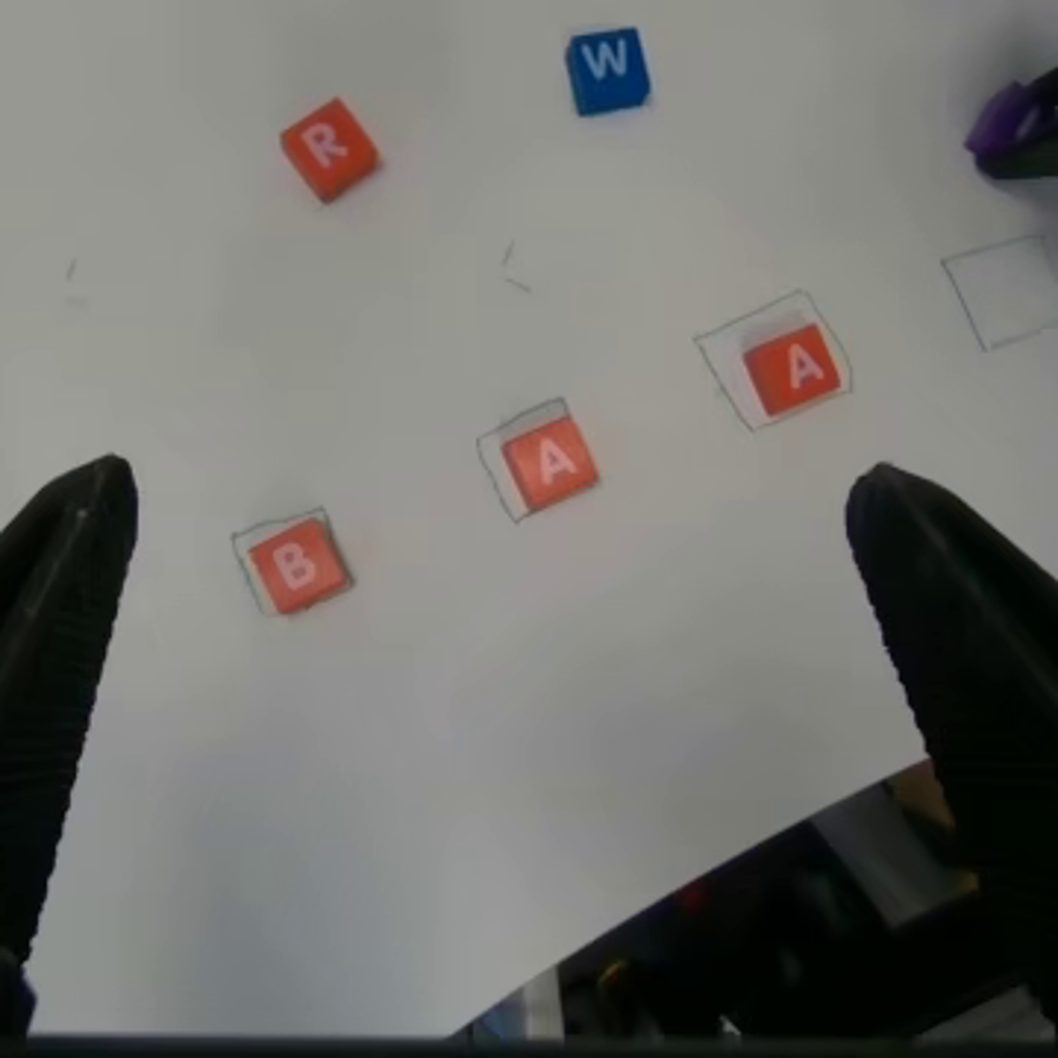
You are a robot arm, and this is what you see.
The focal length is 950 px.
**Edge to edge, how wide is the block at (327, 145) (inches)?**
1.2 inches

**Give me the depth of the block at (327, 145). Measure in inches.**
15.5 inches

